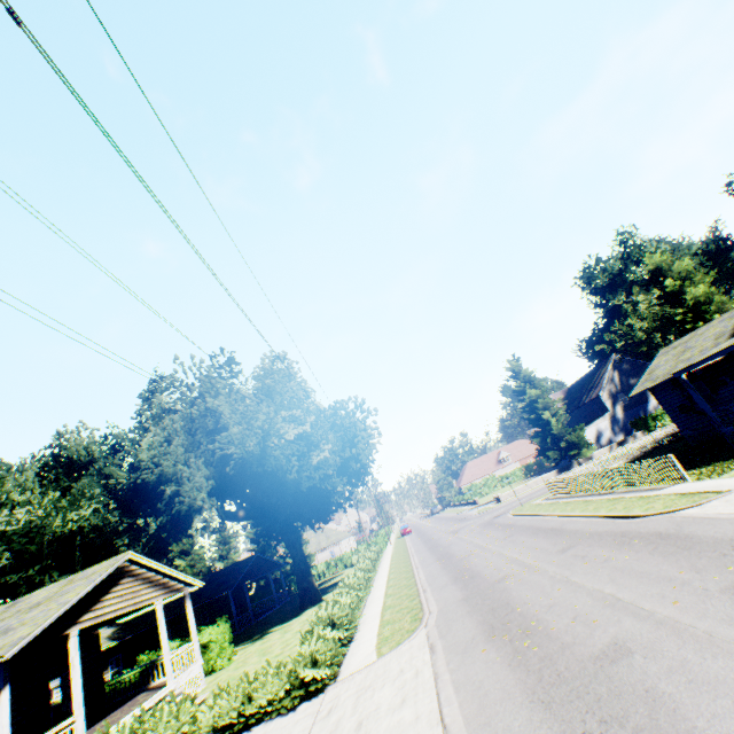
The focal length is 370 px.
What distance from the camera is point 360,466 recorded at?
33.4 meters

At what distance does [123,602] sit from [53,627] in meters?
3.40

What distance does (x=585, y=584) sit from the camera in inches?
401

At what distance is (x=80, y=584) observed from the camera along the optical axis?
1412 centimetres

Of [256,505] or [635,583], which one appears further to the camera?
[256,505]

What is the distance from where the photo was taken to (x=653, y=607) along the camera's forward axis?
24.9ft

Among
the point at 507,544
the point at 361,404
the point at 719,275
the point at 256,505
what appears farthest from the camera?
the point at 719,275

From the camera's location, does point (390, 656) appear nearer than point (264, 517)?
Yes

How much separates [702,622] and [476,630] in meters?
5.65

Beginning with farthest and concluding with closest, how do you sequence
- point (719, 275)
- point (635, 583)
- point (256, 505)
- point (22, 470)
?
point (719, 275), point (22, 470), point (256, 505), point (635, 583)

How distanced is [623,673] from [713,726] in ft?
5.72

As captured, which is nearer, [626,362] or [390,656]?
[390,656]

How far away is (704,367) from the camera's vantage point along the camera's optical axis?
73.6 feet

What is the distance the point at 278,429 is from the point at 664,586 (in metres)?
18.6

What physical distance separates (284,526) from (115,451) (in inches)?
664

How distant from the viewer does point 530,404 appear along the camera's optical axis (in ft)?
159

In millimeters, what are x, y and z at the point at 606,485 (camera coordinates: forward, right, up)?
(21766, 14182, -7040)

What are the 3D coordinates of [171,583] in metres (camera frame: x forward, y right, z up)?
(18.92, -10.08, -11.15)

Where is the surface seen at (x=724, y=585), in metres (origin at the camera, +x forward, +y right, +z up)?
(7.23, 7.04, -4.30)

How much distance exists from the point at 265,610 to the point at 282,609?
675 centimetres

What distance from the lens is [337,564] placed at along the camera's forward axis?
165ft

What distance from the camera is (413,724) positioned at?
7172 millimetres

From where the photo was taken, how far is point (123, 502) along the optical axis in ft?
98.5
